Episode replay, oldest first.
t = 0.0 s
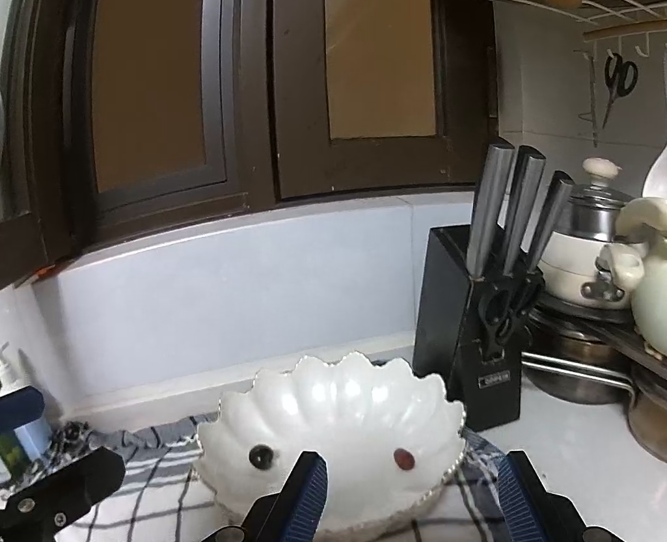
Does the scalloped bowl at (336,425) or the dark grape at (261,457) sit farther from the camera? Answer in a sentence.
The scalloped bowl is further away.
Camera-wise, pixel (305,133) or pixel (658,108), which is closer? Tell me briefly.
Pixel (658,108), by the look of it.
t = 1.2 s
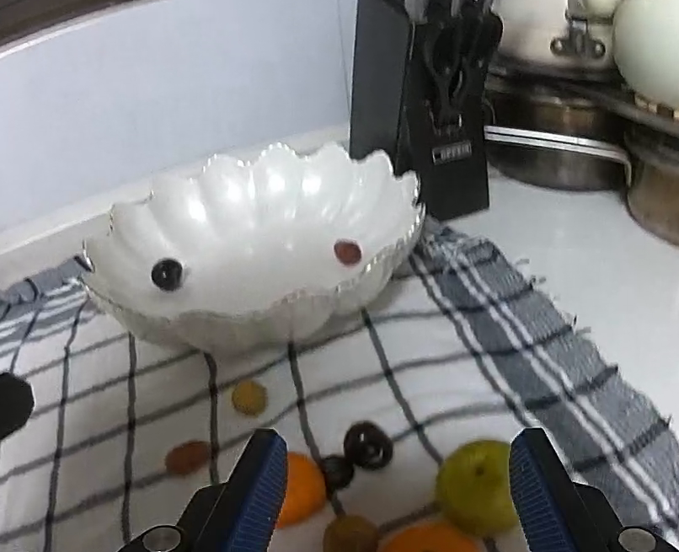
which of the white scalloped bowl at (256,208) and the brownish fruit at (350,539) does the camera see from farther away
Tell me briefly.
The white scalloped bowl, by depth.
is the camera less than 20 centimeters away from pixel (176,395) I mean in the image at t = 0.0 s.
no
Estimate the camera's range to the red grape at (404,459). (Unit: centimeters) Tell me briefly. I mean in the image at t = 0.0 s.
Maybe 37.4 centimeters.
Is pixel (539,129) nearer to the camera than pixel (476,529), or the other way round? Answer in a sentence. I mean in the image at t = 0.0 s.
The closer one is pixel (476,529).
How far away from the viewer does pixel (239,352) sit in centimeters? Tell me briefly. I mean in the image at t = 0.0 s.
Around 54.8 centimeters.
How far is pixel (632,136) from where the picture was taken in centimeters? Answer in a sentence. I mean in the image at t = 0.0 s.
I'd estimate 39.5 centimeters.
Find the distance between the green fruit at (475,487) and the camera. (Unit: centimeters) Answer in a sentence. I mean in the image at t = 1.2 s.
The depth is 21.3 centimeters.
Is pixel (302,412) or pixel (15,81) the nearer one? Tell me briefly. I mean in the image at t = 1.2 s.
pixel (302,412)
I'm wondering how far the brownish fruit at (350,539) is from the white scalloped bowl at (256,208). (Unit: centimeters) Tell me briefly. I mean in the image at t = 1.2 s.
roughly 36.8 centimeters
